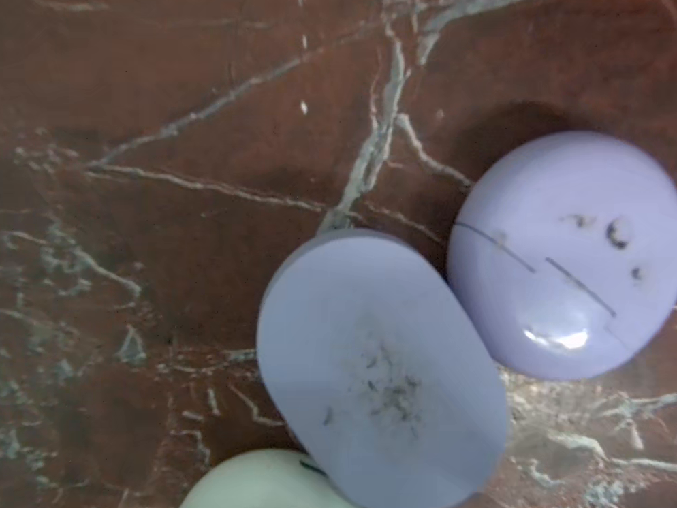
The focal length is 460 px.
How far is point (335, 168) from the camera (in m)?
0.104
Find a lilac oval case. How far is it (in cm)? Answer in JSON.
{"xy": [569, 245], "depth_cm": 8.8}
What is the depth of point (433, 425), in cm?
9.0
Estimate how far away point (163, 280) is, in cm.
10.7
